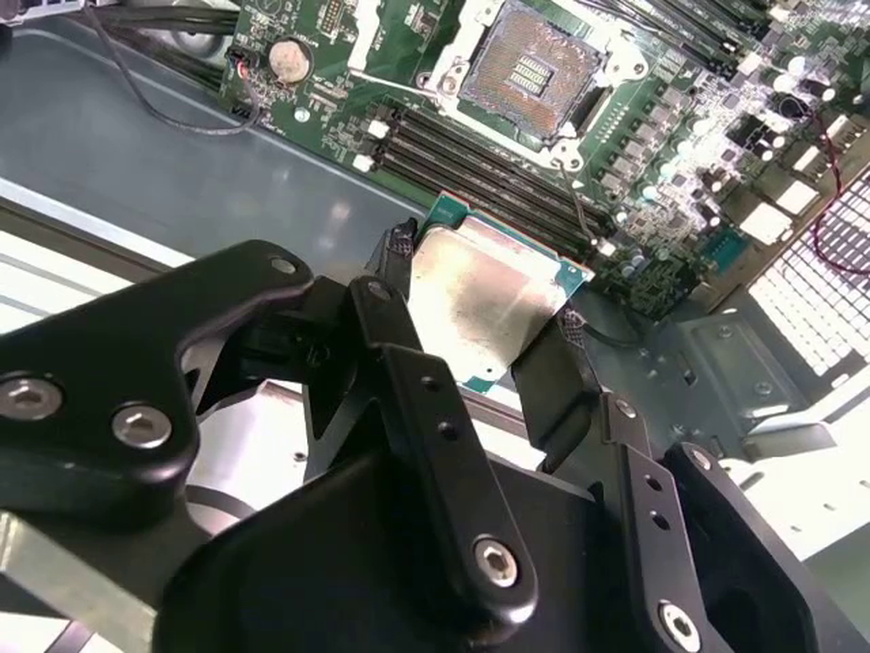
Question: To grasp the coin battery at pixel (287, 57), what opening width is needed, in centimeters? Leave out the unit.
Answer: 2.1

Question: Range to the cpu at pixel (476, 328), in centimeters? Leave out the unit.
Answer: 15.6

Question: Depth reading at the coin battery at pixel (287, 57), in centimeters? Leave out the unit.
Answer: 27.0

